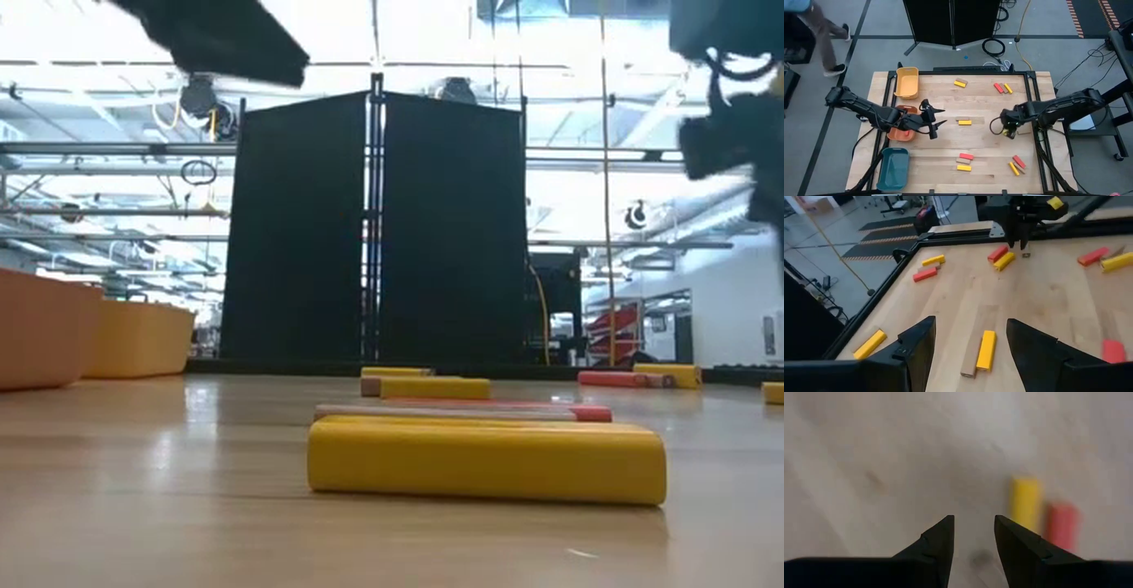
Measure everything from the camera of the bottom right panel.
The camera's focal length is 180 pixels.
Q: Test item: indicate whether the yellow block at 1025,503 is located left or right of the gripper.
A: right
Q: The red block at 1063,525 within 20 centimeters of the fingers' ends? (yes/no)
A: yes
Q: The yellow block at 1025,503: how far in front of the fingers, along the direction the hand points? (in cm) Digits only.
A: 6.2
